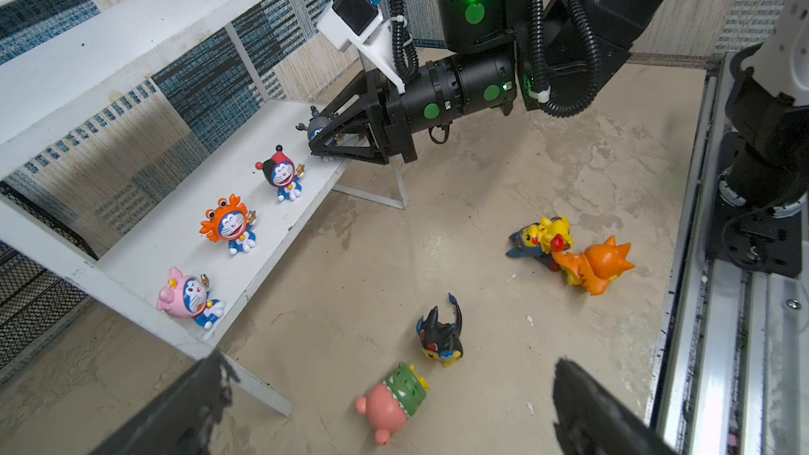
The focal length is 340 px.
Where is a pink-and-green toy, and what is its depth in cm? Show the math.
Pixel: (393, 400)
Endpoints: (370, 423), (422, 378)
Size in the image = √((422 - 370)² + (423 - 378)²) = 69 px
Physical size ≈ 6.2 cm
Depth = focal length · physical size / size in the image = 340 · 6.2 / 69 = 30.6 cm
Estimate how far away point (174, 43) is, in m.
0.200
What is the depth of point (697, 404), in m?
0.294
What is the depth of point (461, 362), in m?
0.360
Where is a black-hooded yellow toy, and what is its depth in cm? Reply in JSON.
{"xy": [440, 336], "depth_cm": 32.4}
